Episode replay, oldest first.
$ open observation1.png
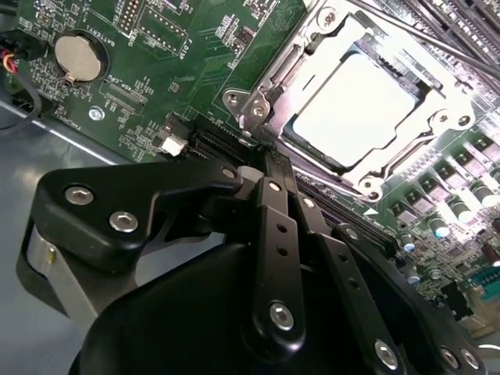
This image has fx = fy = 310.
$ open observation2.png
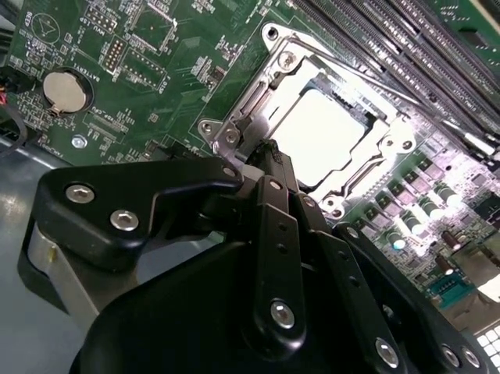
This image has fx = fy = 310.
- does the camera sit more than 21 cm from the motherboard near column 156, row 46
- No
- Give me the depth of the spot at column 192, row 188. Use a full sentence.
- The z-distance from the camera to the spot at column 192, row 188 is 9.8 cm.
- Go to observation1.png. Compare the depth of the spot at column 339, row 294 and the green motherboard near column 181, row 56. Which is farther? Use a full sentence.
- Between the green motherboard near column 181, row 56 and the spot at column 339, row 294, the one that lies farther from the camera is the green motherboard near column 181, row 56.
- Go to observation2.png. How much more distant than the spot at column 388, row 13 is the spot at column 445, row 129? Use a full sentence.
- Along the optical axis, the spot at column 445, row 129 is offset behind the spot at column 388, row 13 by 2.6 cm.
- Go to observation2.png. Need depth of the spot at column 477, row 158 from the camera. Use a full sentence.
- The range from the camera to the spot at column 477, row 158 is 16.5 cm.
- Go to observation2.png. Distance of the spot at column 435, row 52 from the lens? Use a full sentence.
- The z-distance from the camera to the spot at column 435, row 52 is 14.6 cm.
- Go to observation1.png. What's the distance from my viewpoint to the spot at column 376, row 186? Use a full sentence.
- The camera is separated from the spot at column 376, row 186 by 16.6 cm.
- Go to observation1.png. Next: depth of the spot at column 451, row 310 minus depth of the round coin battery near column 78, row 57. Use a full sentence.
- From the camera, the spot at column 451, row 310 is more distant than the round coin battery near column 78, row 57 by 6.9 cm.
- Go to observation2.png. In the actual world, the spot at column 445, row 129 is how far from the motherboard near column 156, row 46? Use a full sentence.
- The actual distance between the spot at column 445, row 129 and the motherboard near column 156, row 46 is close to 15.4 cm.
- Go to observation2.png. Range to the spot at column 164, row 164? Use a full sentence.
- The camera's distance to the spot at column 164, row 164 comes out to 10.0 cm.
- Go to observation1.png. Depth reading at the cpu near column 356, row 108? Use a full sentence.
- The cpu near column 356, row 108 sits 13.9 cm from the camera.
